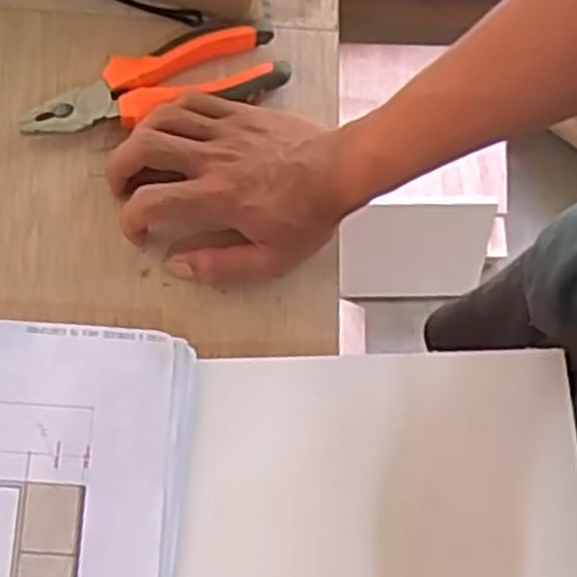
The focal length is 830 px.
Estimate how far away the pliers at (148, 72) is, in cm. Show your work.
Opposite edges: (20, 123), (288, 64)
Physical span across the view ~ 17.9 cm
Span in the image = sqrt((288 - 20)**2 + (123 - 64)**2) = 274 px
Distance = focal length * physical span / span in the image = 830 * 17.9 / 274 = 54.2 cm
